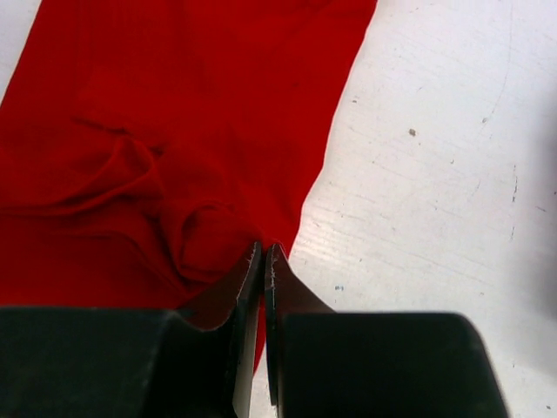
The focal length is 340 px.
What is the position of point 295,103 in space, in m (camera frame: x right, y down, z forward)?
(0.012, -0.083, 0.253)

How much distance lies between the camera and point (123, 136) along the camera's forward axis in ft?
0.725

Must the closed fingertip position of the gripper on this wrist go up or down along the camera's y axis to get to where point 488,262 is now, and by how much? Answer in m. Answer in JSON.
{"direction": "down", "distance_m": 0.025}

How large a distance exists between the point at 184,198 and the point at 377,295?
163 mm

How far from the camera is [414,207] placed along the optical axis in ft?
0.907

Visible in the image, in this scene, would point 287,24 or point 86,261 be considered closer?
point 86,261

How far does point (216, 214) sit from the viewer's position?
0.635 feet

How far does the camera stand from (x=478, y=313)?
0.284 m

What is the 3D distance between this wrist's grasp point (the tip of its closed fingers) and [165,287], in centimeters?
9.4

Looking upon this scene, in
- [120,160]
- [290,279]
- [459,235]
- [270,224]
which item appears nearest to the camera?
[290,279]

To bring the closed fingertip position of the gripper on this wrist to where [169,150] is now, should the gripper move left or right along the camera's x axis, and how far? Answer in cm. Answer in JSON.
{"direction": "left", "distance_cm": 6.5}

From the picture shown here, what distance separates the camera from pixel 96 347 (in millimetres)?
32

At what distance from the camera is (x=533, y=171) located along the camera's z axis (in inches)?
11.96

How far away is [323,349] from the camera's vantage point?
0.033 metres

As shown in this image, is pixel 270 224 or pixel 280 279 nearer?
pixel 280 279

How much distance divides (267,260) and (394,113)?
0.208 meters

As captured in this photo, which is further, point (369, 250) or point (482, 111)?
point (482, 111)

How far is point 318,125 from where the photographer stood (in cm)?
25.7

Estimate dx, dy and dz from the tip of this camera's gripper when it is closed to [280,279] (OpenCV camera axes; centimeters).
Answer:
(0.7, 0.3, -4.8)

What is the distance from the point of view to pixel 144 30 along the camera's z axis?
0.230 meters

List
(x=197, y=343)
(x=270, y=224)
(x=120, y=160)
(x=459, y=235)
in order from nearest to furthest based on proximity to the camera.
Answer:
(x=197, y=343)
(x=120, y=160)
(x=270, y=224)
(x=459, y=235)

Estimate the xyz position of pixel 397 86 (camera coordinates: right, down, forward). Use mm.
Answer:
(98, -105, 279)

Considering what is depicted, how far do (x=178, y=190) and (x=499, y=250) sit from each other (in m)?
0.270

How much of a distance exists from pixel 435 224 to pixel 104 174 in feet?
0.814

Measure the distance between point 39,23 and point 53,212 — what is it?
0.415ft

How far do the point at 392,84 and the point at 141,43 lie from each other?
19.3 cm

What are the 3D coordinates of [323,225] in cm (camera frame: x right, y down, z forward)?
(3.4, 0.8, 25.9)
